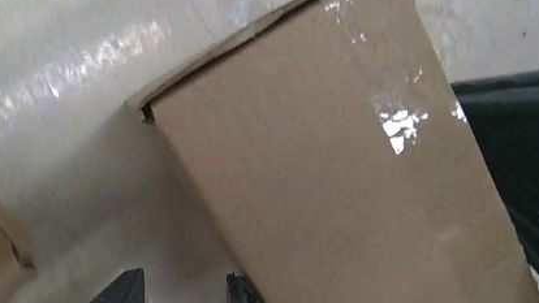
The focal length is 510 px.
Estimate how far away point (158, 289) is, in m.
0.208
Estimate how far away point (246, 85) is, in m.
0.104
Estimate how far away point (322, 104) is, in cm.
10.7
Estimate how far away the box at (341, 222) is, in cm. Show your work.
Actual size ≈ 6.0 cm
Edge pixels: (250, 277), (475, 142)
Apparent size = √((475 - 250)² + (277 - 142)²) = 262 px
Distance from the camera = focal length × actual size / apparent size = 510 × 6.0 / 262 = 11.7 cm
